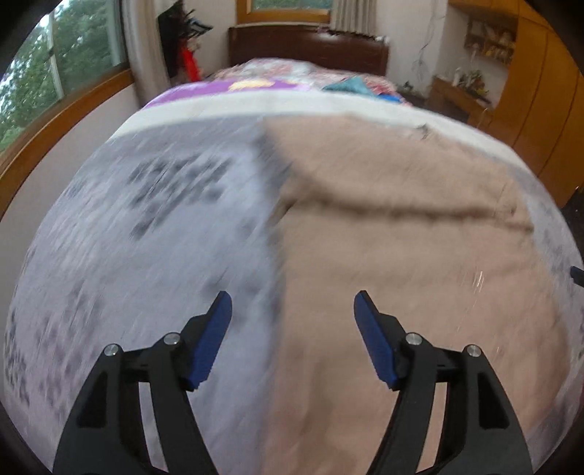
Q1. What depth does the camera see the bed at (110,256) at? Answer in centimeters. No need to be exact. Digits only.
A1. 21

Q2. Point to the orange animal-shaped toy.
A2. No orange animal-shaped toy in view

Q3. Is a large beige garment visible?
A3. Yes

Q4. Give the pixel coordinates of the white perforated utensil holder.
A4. White perforated utensil holder not found

